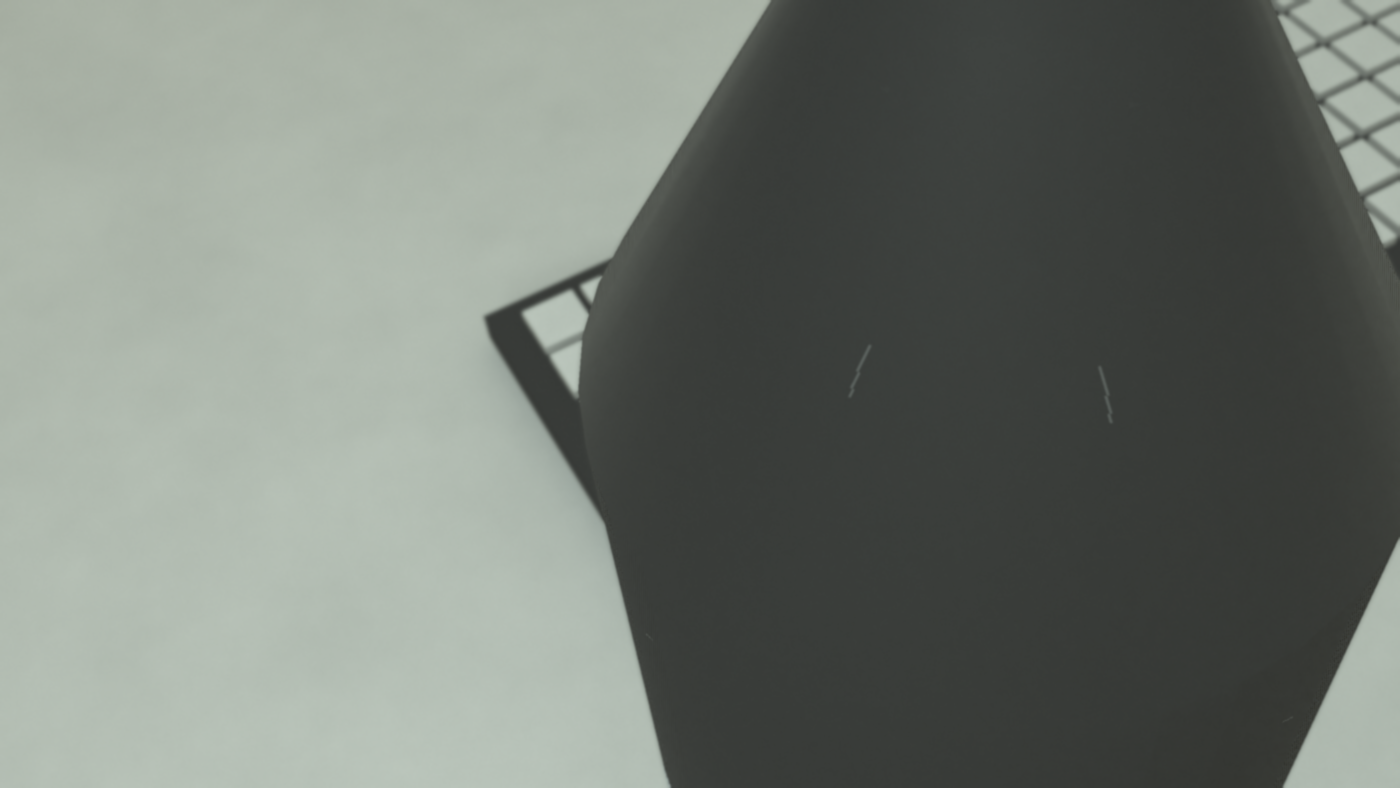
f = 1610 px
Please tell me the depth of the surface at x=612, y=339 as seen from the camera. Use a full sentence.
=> The surface at x=612, y=339 appears at a camera distance of 164 mm.
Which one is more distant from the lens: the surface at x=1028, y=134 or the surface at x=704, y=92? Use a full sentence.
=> Of the surface at x=1028, y=134 and the surface at x=704, y=92, the one farther from the camera is the surface at x=704, y=92.
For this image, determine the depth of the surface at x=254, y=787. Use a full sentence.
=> In this image, the depth of the surface at x=254, y=787 is roughly 402 mm.
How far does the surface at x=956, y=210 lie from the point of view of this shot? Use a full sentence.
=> Along the camera's viewing axis, the surface at x=956, y=210 is 125 mm out.
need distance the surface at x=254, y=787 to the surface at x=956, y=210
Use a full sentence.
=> From the surface at x=254, y=787 to the surface at x=956, y=210 it is 326 mm.
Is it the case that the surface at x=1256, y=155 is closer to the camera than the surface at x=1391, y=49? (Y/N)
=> Y
